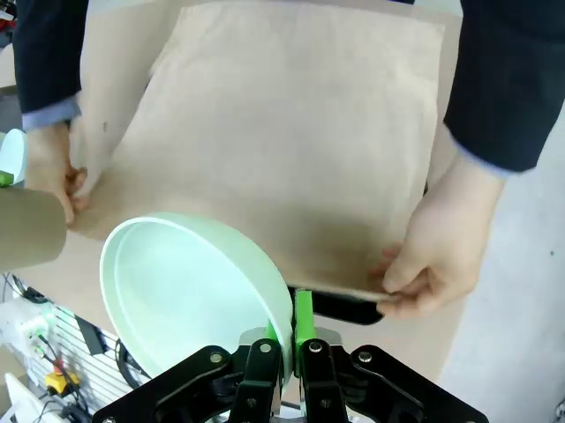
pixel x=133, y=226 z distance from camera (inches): 5
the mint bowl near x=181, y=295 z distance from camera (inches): 6
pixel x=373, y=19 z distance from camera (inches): 15
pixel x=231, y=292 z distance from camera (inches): 6
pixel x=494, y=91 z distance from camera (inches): 6
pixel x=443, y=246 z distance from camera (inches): 8
